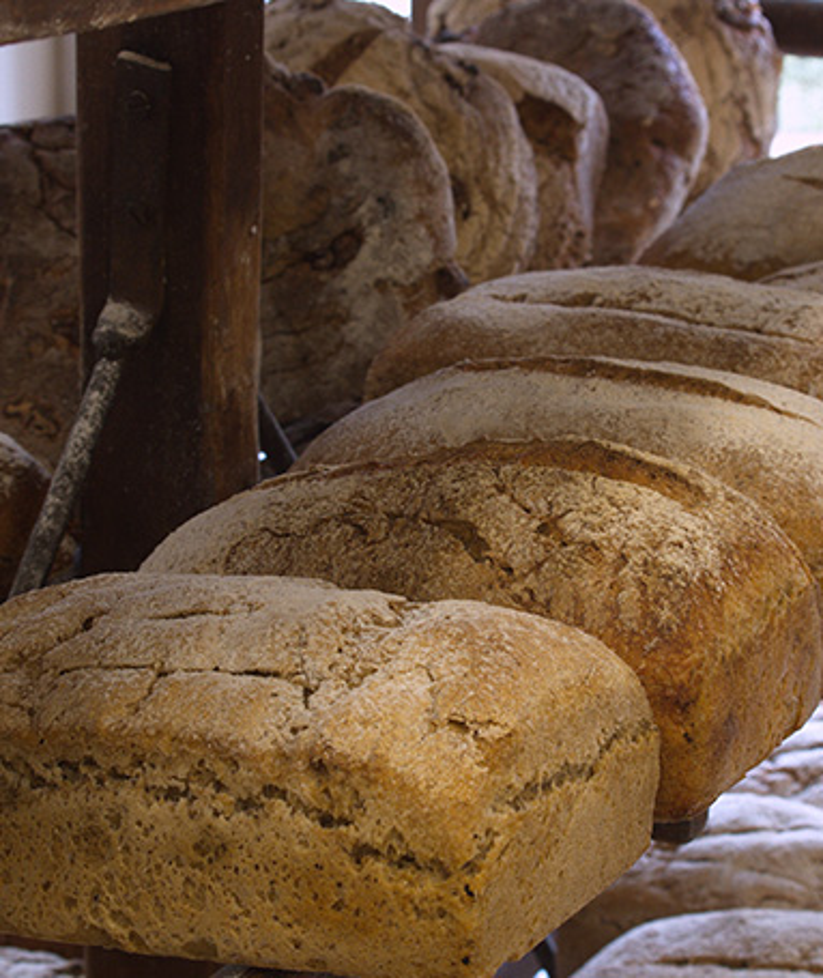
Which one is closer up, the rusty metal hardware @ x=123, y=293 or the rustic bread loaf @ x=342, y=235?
rusty metal hardware

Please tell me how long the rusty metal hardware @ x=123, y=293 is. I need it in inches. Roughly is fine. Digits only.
13

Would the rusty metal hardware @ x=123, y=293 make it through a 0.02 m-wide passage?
no

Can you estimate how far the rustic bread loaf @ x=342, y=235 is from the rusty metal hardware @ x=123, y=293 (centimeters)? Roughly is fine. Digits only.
46

